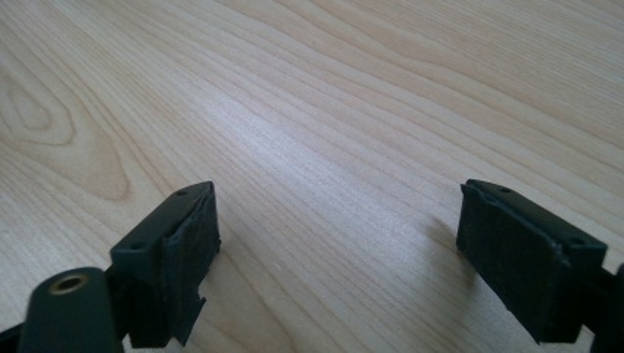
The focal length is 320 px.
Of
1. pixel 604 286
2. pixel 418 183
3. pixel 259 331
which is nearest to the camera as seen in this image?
pixel 604 286

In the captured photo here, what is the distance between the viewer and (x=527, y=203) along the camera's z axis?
0.074 metres

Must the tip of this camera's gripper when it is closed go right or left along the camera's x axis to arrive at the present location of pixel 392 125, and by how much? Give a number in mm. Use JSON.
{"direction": "right", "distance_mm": 24}

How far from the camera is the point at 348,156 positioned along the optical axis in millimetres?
123

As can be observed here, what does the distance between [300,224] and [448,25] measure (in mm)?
127

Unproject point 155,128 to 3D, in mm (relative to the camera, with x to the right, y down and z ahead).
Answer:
(-63, -19, 128)

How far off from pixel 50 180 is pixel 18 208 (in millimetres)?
13

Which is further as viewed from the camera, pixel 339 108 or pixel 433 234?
pixel 339 108

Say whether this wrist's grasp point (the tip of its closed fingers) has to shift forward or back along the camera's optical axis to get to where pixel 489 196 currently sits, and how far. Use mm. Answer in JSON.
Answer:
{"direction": "back", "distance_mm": 34}

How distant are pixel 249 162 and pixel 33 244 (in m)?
0.076

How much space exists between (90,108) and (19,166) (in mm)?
33

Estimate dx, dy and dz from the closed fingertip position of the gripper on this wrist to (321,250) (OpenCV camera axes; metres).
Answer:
(-0.005, 0.018, -0.006)

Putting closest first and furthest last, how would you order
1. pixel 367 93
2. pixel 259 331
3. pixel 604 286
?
1. pixel 604 286
2. pixel 259 331
3. pixel 367 93

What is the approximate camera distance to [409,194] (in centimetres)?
11.6

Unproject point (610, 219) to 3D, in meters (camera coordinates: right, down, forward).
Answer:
(0.104, 0.015, 0.111)

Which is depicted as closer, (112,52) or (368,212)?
(368,212)

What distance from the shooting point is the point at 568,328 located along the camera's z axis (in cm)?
6.1

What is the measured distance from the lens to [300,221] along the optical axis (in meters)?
0.111

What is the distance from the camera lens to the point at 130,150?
0.123 meters

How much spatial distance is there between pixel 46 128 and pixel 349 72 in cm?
12.7

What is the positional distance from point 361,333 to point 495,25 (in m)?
0.159

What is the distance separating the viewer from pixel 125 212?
0.111 metres

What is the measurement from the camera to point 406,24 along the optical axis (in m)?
0.160

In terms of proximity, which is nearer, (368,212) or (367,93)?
(368,212)

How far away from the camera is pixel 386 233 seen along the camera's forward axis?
0.109m

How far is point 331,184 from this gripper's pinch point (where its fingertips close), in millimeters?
6

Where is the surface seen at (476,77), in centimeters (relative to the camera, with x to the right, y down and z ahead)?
(7.4, -4.4, 14.3)
